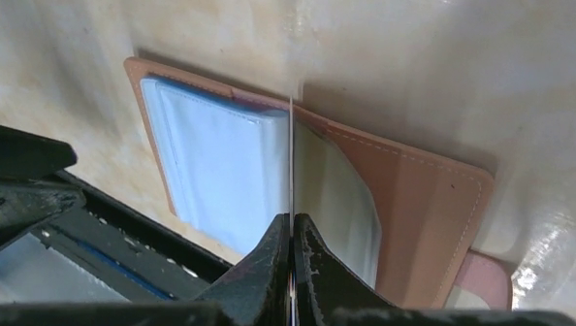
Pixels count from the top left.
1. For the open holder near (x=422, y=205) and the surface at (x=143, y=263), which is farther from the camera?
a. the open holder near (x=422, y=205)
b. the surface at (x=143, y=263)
b. the surface at (x=143, y=263)
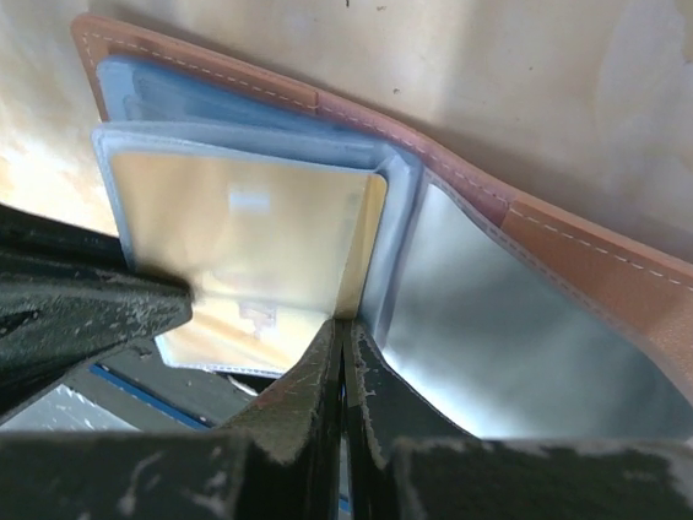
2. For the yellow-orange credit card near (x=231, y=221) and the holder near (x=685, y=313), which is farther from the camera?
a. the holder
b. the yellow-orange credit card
b. the yellow-orange credit card
